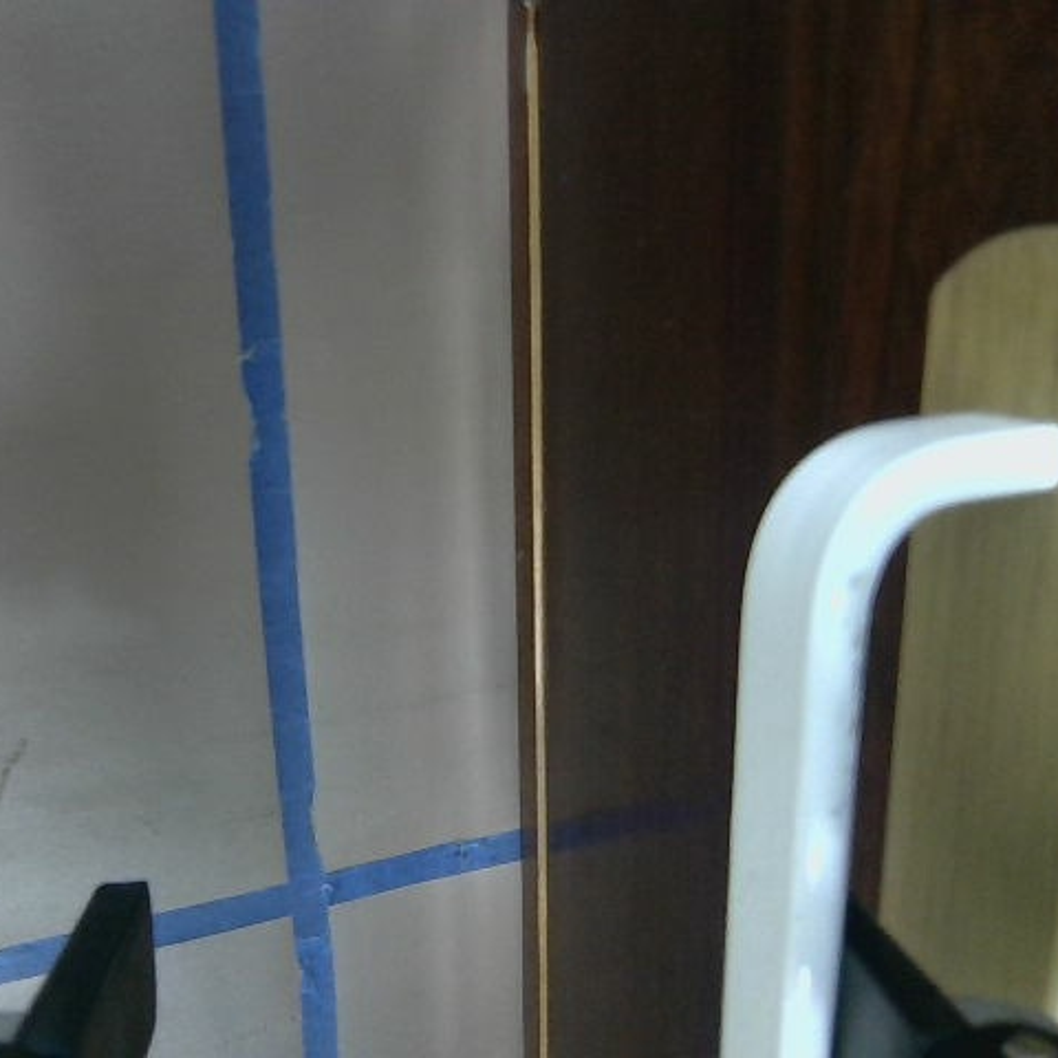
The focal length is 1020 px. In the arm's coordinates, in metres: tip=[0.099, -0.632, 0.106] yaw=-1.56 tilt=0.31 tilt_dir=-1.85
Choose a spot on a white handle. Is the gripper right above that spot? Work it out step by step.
White handle: at (836, 519)
Going straight down, the gripper lands at: (303, 675)
Offset right in the image ≈ 0.036 m
Offset up in the image ≈ 0.065 m
Image right, in the arm's axes = (cos(yaw), sin(yaw)) = (cos(-1.56), sin(-1.56)) = (0.011, -1.000)
Image up, in the arm's axes = (-sin(yaw), cos(yaw)) = (1.000, 0.011)
Move = offset right × image right + offset up × image up = 0.036 × (0.011, -1.000) + 0.065 × (1.000, 0.011) = (0.065, -0.035) m
Goal = tip + move = (0.099, -0.632) + (0.065, -0.035) = (0.164, -0.667) m
Distance to move = √(0.065² + (-0.035)²) = 0.074 m
Lined up (within 0.02 m)? 0.074 ≥ 0.02, so no
